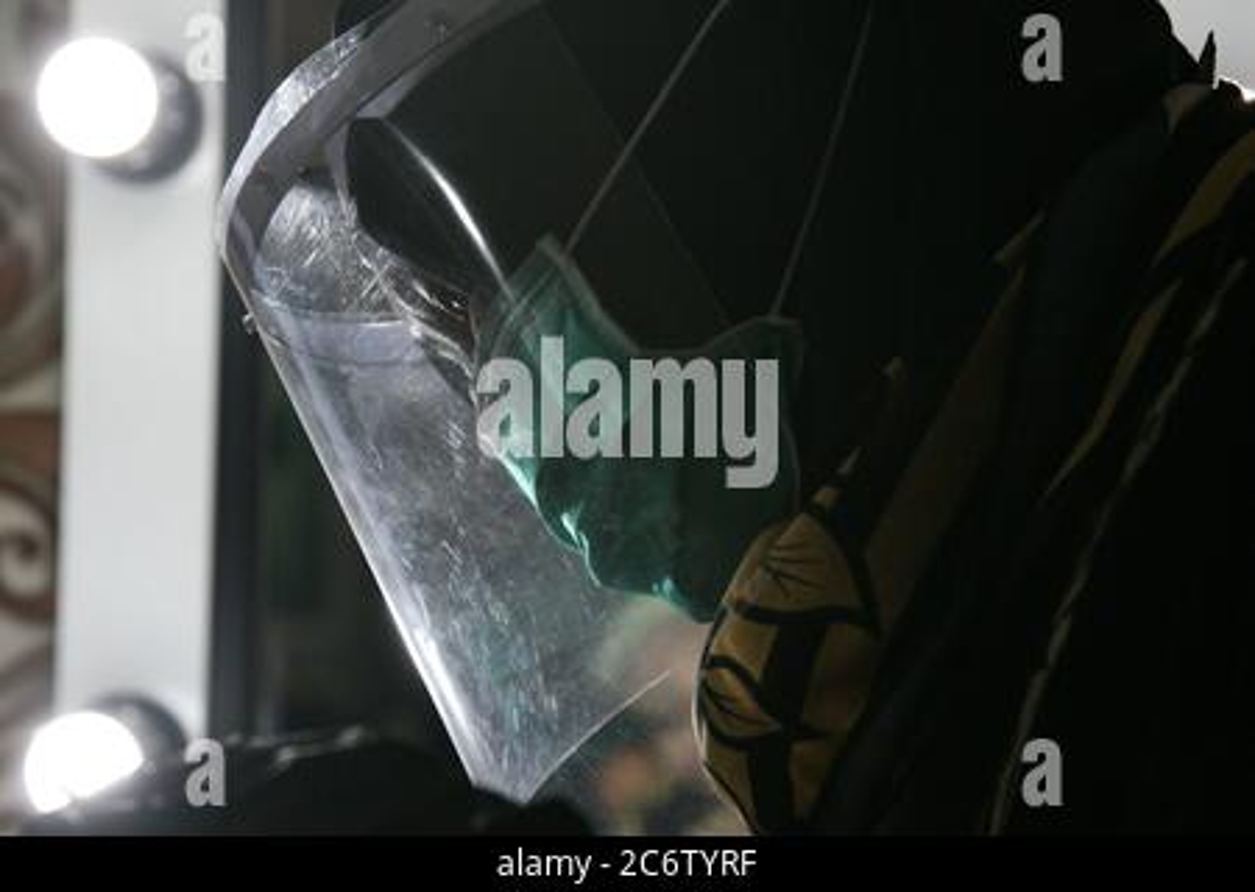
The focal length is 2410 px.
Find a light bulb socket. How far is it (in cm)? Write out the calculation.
Pixel: (165, 129)
Edges: (140, 179), (185, 76)
Size in the image = √((185 - 140)² + (179 - 76)²) = 112 px
Physical size ≈ 5.4 cm
Distance = focal length × physical size / size in the image = 2410 × 5.4 / 112 = 116.2 cm
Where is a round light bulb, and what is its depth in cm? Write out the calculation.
Pixel: (99, 98)
Edges: (48, 59), (143, 137)
Size in the image = √((143 - 48)² + (137 - 59)²) = 123 px
Physical size ≈ 6.0 cm
Distance = focal length × physical size / size in the image = 2410 × 6.0 / 123 = 117.6 cm
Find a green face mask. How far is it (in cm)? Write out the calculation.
Pixel: (634, 427)
Edges: (492, 310), (754, 536)
Size in the image = √((754 - 492)² + (536 - 310)²) = 346 px
Physical size ≈ 11.6 cm
Distance = focal length × physical size / size in the image = 2410 × 11.6 / 346 = 80.8 cm
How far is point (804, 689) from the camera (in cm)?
75.2
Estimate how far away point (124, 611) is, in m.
1.196
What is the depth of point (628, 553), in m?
0.804
